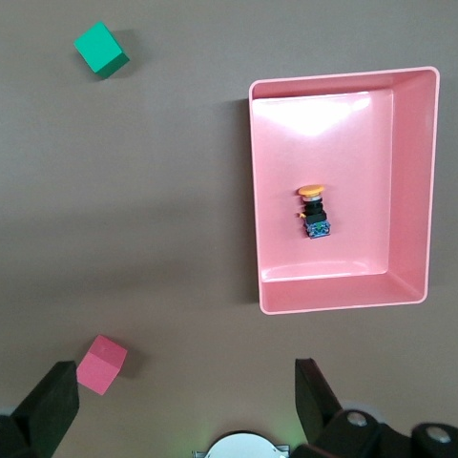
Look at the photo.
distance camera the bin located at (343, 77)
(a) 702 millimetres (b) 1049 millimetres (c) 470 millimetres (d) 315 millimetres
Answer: c
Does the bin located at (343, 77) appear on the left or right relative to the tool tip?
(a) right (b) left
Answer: a
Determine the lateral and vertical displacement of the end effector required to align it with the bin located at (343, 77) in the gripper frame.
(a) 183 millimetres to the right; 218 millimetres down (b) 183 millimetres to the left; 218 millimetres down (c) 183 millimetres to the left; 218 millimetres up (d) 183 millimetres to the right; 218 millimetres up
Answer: d
